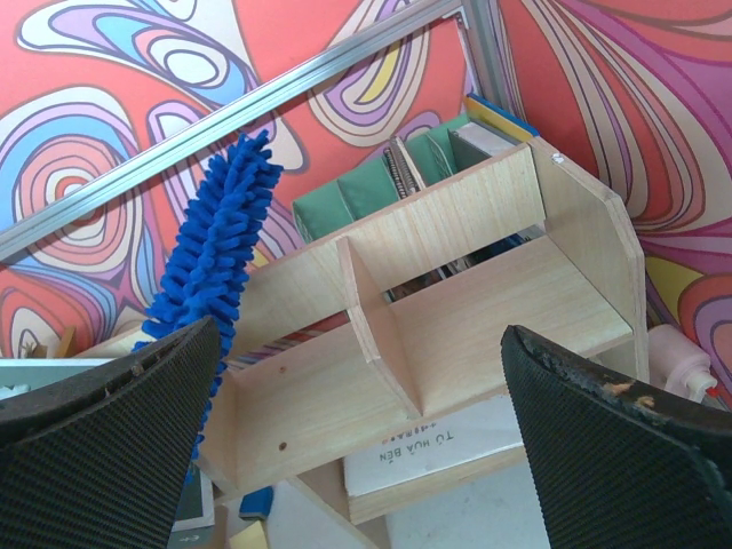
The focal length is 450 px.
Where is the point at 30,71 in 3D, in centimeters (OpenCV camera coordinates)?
(-42.4, -26.4, 57.0)

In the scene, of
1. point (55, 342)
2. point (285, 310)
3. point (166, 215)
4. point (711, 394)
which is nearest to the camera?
point (285, 310)

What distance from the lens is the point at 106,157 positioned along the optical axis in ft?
2.110

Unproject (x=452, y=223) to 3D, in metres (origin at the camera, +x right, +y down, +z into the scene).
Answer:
(0.083, -0.053, 0.431)

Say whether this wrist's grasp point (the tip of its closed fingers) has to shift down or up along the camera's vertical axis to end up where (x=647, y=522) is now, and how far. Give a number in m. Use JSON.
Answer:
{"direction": "down", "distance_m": 0.022}

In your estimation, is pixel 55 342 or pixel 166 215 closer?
pixel 166 215

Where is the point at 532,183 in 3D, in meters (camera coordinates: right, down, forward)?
(0.155, -0.089, 0.418)

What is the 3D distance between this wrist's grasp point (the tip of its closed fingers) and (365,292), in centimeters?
24.0

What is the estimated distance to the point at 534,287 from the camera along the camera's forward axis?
426 mm

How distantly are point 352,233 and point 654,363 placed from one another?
405 mm

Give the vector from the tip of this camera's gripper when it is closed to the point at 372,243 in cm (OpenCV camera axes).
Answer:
(0.9, -5.2, 28.0)

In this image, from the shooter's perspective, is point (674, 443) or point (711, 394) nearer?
point (674, 443)

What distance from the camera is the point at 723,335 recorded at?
473 mm

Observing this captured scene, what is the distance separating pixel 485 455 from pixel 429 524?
0.168m

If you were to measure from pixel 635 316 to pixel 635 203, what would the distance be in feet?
0.666

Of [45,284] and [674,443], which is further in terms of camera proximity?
[45,284]

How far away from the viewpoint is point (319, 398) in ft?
1.447

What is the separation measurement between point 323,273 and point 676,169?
339 millimetres

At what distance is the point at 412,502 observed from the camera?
18.52 inches

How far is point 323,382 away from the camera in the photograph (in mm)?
454

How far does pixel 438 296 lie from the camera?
471 mm

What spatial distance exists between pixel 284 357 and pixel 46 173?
0.452 m

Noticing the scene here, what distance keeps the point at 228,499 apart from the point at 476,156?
0.497 meters

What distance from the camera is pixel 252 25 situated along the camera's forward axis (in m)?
0.592

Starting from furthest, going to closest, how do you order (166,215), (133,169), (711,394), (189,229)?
1. (166,215)
2. (133,169)
3. (711,394)
4. (189,229)

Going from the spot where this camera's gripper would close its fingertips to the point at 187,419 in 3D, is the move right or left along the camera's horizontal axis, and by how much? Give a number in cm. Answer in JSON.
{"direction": "left", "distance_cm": 4.7}

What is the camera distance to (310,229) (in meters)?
0.752
